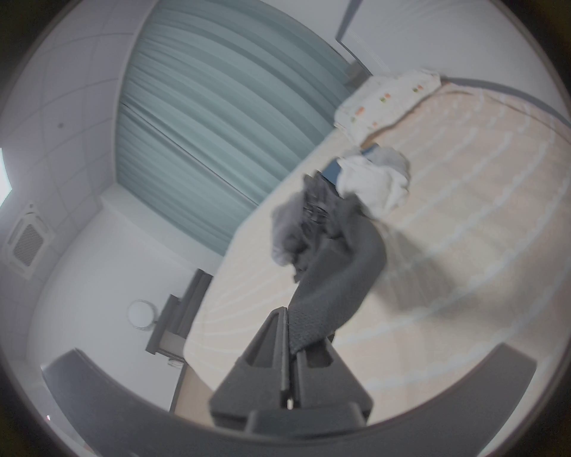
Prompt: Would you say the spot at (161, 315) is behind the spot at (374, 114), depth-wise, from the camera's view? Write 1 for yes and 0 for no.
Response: 1

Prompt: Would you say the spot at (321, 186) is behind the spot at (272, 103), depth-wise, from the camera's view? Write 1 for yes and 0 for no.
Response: 0

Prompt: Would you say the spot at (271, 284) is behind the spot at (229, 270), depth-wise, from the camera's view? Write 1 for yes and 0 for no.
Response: 0

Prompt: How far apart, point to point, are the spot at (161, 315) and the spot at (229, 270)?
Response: 195.5 cm

